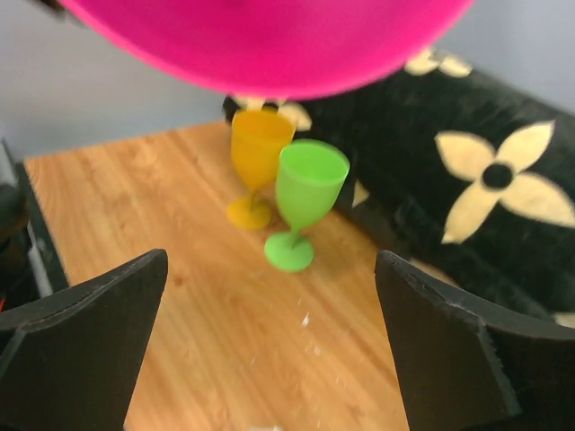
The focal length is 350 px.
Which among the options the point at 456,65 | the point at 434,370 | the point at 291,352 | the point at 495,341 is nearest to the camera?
the point at 495,341

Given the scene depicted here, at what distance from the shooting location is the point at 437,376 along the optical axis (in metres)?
0.091

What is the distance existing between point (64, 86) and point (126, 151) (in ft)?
0.478

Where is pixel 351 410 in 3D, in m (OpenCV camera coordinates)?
(0.073, 0.216, 0.379)

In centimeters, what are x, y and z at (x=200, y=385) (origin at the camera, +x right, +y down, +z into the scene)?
(-9.0, 18.4, 37.1)

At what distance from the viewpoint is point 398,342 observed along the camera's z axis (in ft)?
0.396

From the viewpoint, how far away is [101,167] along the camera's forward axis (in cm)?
59.5

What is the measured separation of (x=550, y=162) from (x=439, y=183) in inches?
4.49

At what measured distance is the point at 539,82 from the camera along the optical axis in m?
0.580

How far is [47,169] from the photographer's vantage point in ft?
1.870

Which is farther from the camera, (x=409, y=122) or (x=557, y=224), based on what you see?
(x=409, y=122)

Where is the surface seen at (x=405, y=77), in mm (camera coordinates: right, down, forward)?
(169, -190, 487)

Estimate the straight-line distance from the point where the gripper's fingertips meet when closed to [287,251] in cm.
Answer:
37.8

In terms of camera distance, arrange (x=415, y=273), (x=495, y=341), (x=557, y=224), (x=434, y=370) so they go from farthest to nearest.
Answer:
(x=557, y=224) > (x=415, y=273) > (x=434, y=370) > (x=495, y=341)

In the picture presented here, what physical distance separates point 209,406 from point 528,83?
69.3 cm

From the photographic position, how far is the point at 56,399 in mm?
79

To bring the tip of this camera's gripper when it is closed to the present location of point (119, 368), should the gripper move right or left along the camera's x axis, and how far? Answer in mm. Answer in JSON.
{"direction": "left", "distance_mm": 45}

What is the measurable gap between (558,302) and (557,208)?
95 mm

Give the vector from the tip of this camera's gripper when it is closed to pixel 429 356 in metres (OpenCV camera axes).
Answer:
(0.046, 0.020, -0.053)

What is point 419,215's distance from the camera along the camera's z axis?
17.04 inches

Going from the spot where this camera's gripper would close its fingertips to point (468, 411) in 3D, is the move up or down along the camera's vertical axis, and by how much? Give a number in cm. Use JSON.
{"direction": "down", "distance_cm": 2.5}

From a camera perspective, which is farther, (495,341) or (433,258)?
(433,258)

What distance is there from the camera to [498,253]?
0.371 meters

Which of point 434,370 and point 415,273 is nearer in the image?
point 434,370

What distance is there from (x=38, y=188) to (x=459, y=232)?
603 mm

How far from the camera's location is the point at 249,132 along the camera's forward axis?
0.496 meters

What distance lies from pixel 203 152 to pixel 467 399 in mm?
654
